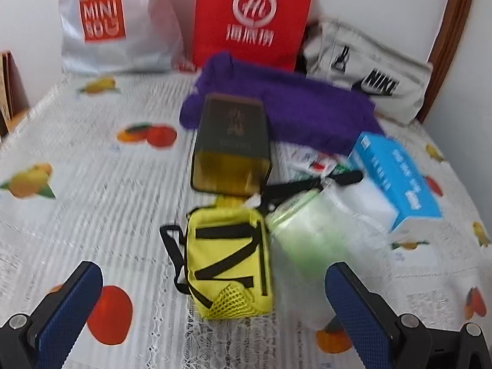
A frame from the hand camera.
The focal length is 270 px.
I'm wondering whether the yellow pouch at pixel (224,263) is less wide than 4.9 cm. Return a boolean.
Answer: False
How far does the camera sit from the yellow pouch at pixel (224,263)? Reply in plain English.
Answer: The yellow pouch at pixel (224,263) appears at a camera distance of 22.7 cm.
Between the yellow pouch at pixel (224,263) and the fruit-print bedcover at pixel (87,181), how far is it? Reply in plain English.
Answer: The yellow pouch at pixel (224,263) lies at a distance from the fruit-print bedcover at pixel (87,181) of about 18.5 cm.
